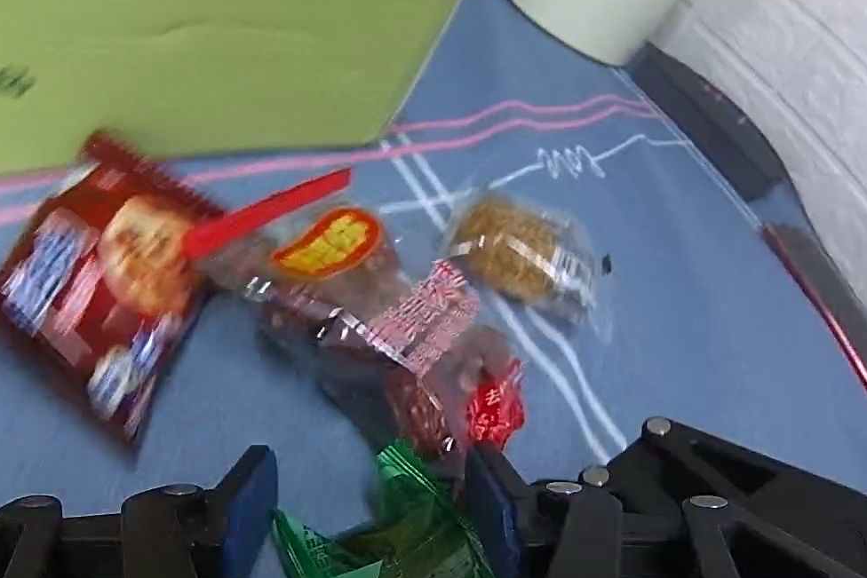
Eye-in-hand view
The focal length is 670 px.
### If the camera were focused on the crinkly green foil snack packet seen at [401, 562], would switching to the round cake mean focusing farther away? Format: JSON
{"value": "yes"}

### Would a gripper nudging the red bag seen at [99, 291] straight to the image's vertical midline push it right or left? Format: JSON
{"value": "right"}

